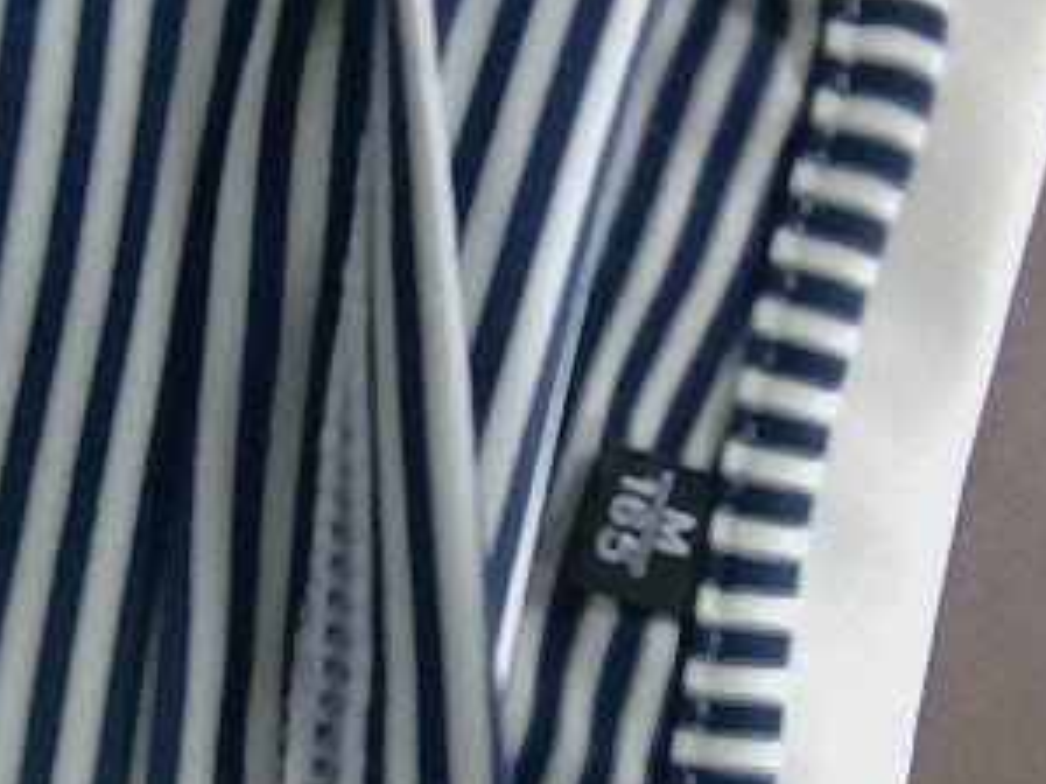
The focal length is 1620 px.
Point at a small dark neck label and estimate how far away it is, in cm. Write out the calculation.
Pixel: (641, 516)
Edges: (623, 598), (662, 460)
Apparent size = √((662 − 623)² + (598 − 460)²) = 143 px
True size ≈ 1.3 cm
Distance from the camera = focal length × true size / apparent size = 1620 × 1.3 / 143 = 14.7 cm
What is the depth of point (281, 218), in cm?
13.3
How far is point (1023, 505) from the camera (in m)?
0.172
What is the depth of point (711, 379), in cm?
15.2
